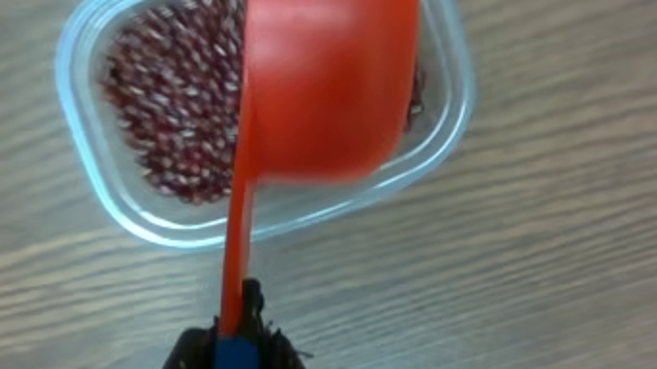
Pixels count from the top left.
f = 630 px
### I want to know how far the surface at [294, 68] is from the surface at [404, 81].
2.0 centimeters

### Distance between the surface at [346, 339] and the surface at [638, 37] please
21.4 centimeters

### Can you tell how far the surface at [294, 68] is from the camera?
9.7 centimeters

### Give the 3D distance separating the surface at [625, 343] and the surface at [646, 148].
10.4 centimeters

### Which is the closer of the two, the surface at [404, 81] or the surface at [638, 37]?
The surface at [404, 81]

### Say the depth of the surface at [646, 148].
33.7 centimeters

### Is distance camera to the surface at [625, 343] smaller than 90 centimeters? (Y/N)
Y

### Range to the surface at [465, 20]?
31.6 centimeters

